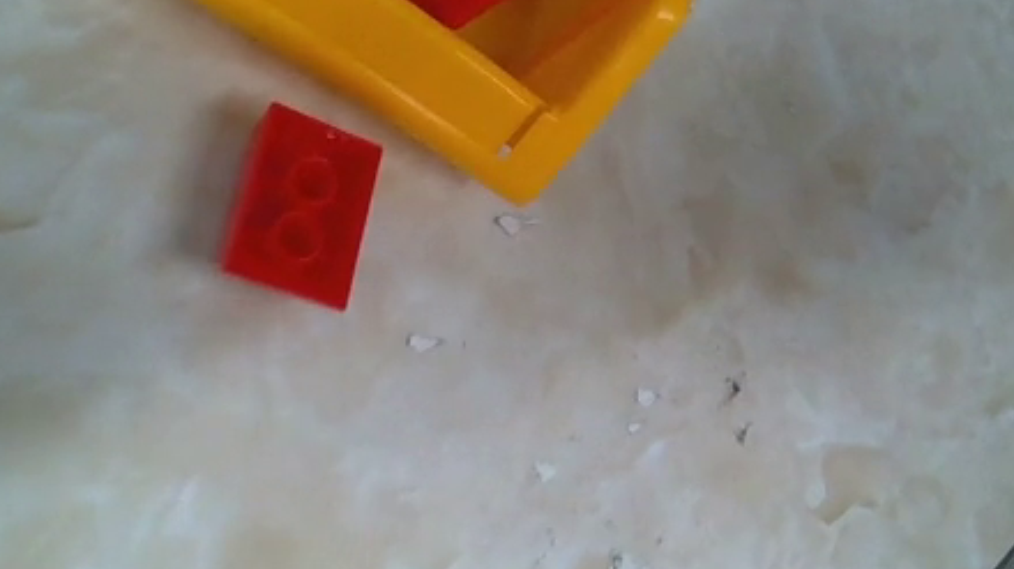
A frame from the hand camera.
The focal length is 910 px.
1. i wonder if the red lego at pixel (x=296, y=233) is wider than 5 centimetres
(Y/N)
N
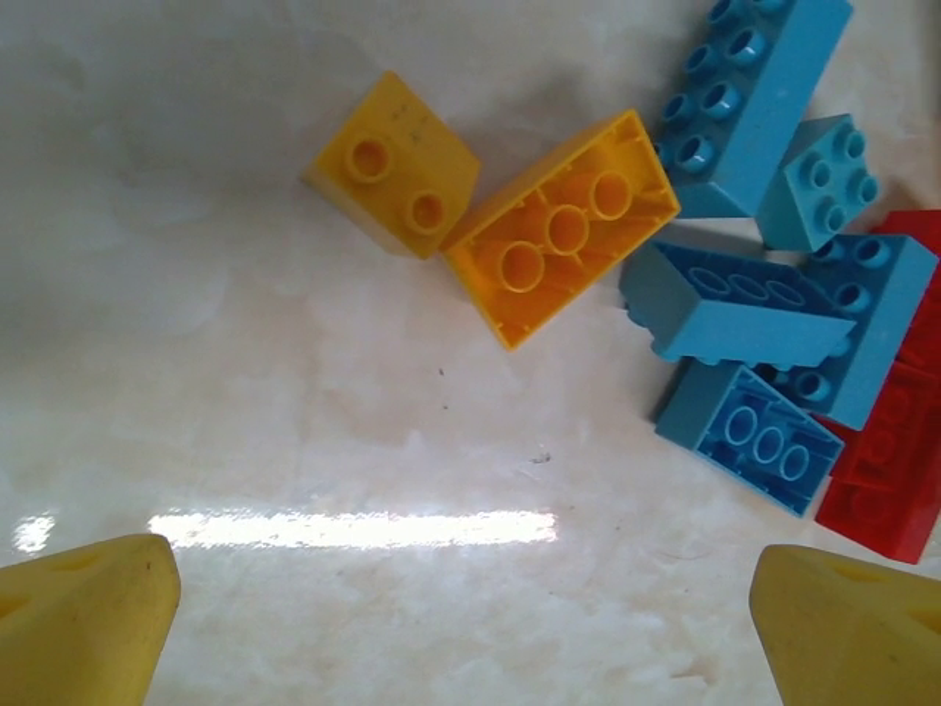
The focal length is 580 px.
2. i wonder if the orange-yellow lego at pixel (x=544, y=239) is wider than 2 centimetres
(Y/N)
Y
